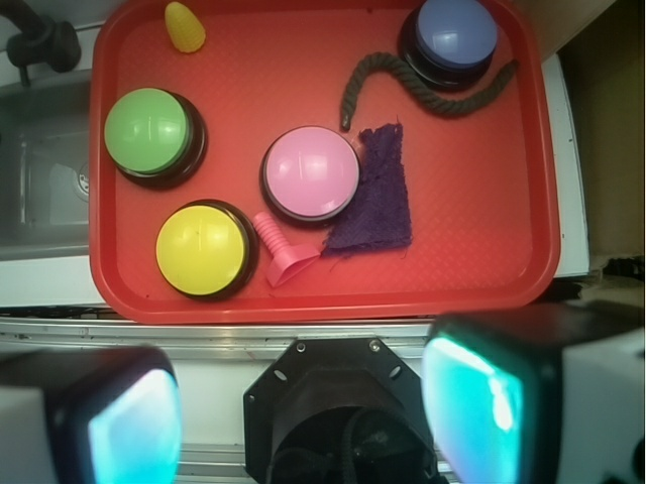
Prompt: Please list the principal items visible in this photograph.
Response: The photograph shows a tray holding four round push buttons, a piece of rope, a piece of purple fabric, a pink toy screw and a small yellow object, with part of a sink and a gripper also in view.

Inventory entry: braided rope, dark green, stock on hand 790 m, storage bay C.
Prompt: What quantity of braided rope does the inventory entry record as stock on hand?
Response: The inventory entry records 790 m of braided rope as stock on hand.

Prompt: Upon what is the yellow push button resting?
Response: On the red tray.

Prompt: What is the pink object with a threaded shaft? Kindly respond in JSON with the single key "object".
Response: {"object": "toy screw"}

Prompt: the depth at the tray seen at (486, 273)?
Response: It's roughly 29.2 centimeters from the lens.

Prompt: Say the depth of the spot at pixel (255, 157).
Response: Roughly 29.1 centimeters from the viewpoint.

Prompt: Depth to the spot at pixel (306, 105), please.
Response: 29.4 centimeters, roughly.

